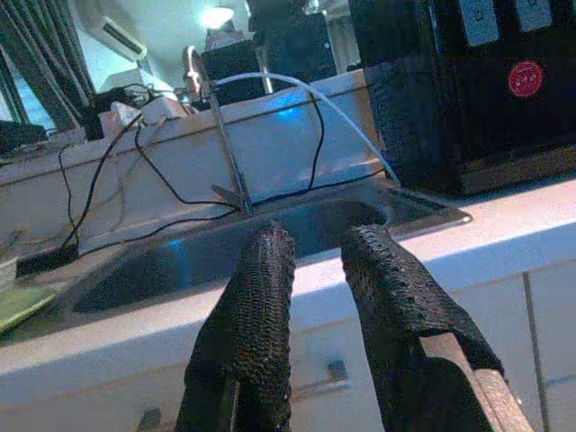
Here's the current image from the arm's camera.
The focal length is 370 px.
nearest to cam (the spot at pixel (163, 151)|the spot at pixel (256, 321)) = spot at pixel (256, 321)
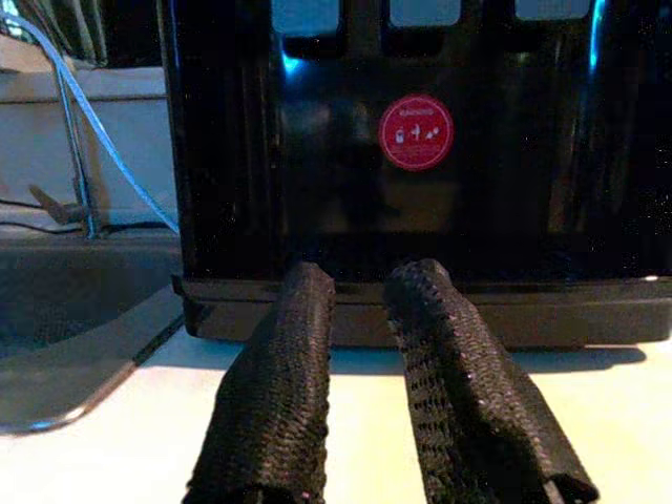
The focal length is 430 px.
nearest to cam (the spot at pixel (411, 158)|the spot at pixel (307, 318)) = spot at pixel (307, 318)
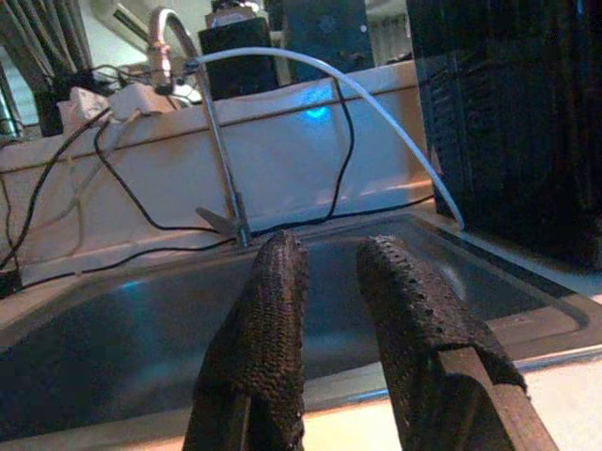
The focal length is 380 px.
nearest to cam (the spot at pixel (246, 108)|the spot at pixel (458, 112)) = spot at pixel (458, 112)
